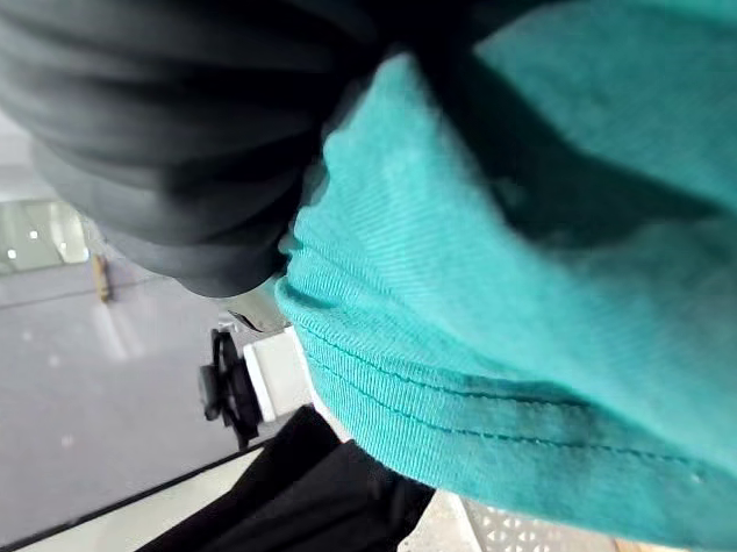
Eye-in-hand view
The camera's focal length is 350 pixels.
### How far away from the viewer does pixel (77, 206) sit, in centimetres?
About 7.4 centimetres.

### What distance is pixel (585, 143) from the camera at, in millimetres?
About 50 millimetres.

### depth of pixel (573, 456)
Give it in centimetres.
About 5.7 centimetres.

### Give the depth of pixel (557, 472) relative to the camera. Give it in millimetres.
About 57 millimetres.

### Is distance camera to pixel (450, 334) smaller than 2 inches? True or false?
False.

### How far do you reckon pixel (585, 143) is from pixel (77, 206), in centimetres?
About 9.6 centimetres.

